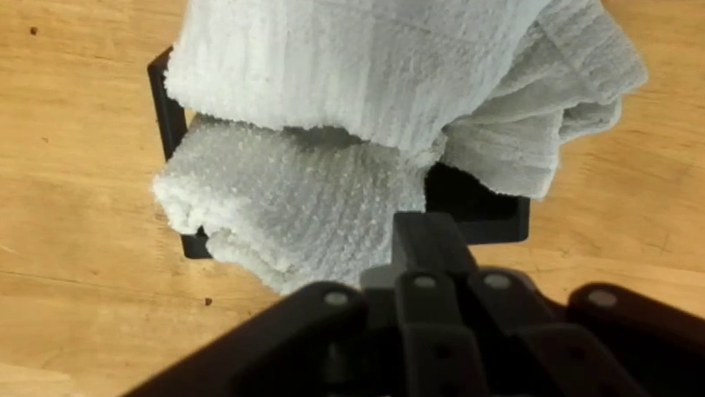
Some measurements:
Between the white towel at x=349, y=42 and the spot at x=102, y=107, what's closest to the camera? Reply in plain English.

Looks like the white towel at x=349, y=42.

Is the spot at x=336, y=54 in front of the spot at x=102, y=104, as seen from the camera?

Yes.

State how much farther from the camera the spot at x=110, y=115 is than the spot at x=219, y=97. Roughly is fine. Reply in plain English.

Close to 16 cm.

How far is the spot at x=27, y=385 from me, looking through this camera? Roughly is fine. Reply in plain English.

46 cm.

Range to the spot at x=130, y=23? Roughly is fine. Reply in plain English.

Its depth is about 34 cm.

